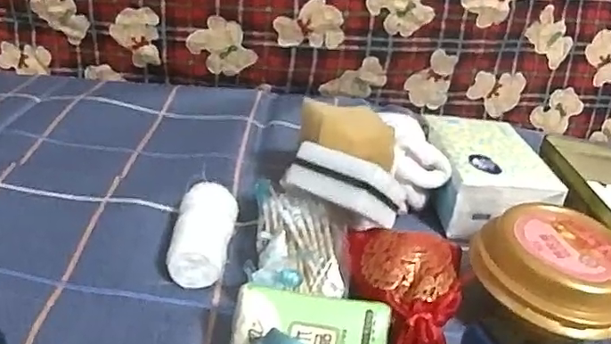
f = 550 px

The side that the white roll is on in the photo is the left.
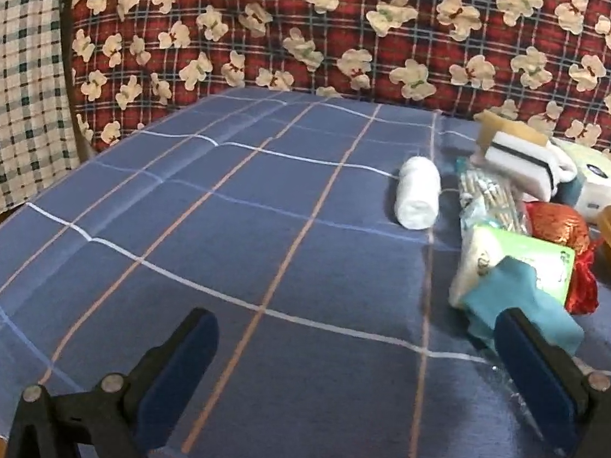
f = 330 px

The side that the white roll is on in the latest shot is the right.
